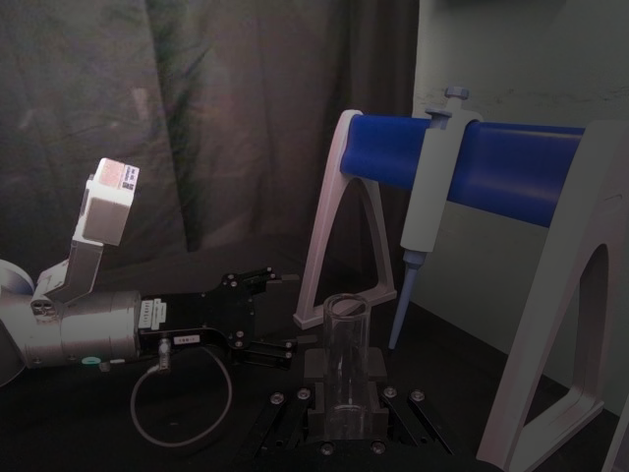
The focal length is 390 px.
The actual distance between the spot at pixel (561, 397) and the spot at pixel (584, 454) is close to sixty-three millimetres.
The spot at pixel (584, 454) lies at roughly three hundred thirty-eight millimetres from the camera.
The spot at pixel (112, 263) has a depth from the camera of six hundred ninety-one millimetres.
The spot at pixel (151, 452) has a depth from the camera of three hundred forty-one millimetres.
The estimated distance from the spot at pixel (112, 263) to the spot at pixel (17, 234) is one hundred forty-six millimetres.
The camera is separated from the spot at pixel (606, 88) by five hundred fifty-four millimetres.
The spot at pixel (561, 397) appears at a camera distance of three hundred ninety-three millimetres.
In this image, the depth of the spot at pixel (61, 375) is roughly four hundred thirty-three millimetres.
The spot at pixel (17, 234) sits six hundred six millimetres from the camera.
